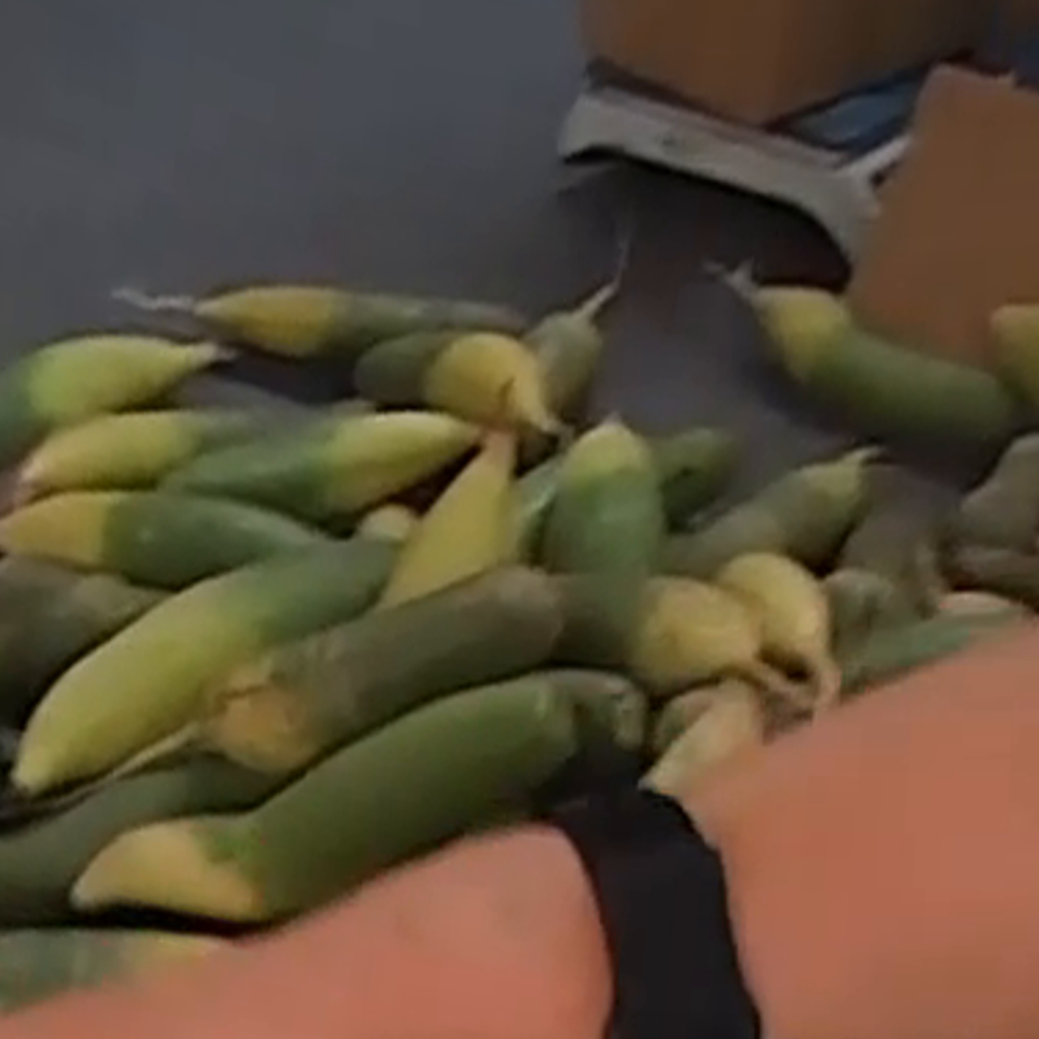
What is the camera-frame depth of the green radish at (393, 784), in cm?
82.7
